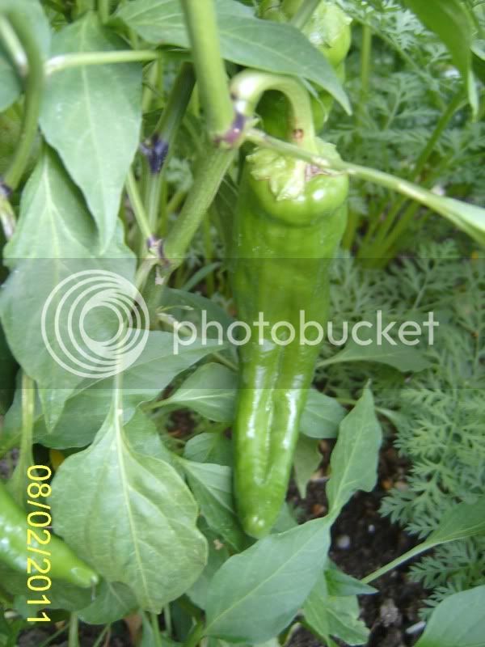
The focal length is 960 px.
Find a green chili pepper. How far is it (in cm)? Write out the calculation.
Pixel: (279, 292)
Edges: (256, 534), (318, 140)
Apparent span = √((318 − 256)² + (534 − 140)²) = 399 px
Physical span ≈ 17.4 cm
Depth = focal length × physical span / apparent span = 960 × 17.4 / 399 = 41.9 cm
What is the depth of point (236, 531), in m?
0.431
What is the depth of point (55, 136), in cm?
31.8
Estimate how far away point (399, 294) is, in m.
0.616
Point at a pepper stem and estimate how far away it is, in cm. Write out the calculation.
Pixel: (290, 90)
Edges: (237, 74), (314, 129)
Apparent span = √((314 − 237)² + (129 − 74)²) = 95 px
Physical span ≈ 3.4 cm
Depth = focal length × physical span / apparent span = 960 × 3.4 / 95 = 34.4 cm
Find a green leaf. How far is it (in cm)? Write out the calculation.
Pixel: (94, 119)
Edges: (86, 15), (105, 248)
Apparent span = √((105 − 86)² + (248 − 15)²) = 234 px
Physical span ≈ 7.8 cm
Depth = focal length × physical span / apparent span = 960 × 7.8 / 234 = 32.0 cm
